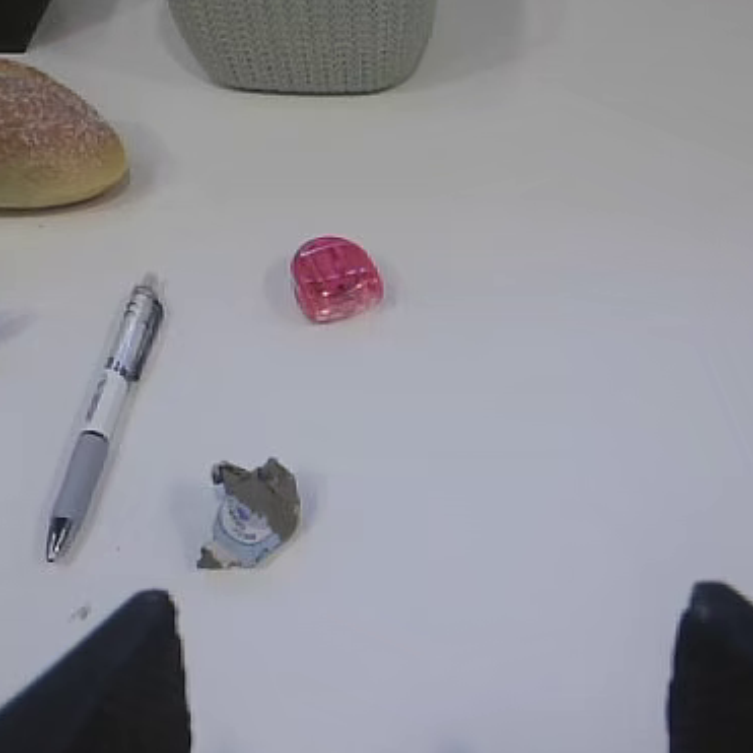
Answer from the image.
Query: lateral offset of the grey scrap at column 252, row 510 from the gripper fingers in inches?
Result: left 2.3
Query: How far must you still advance to be level with the grey scrap at column 252, row 510 in inches?
Result: 8.6
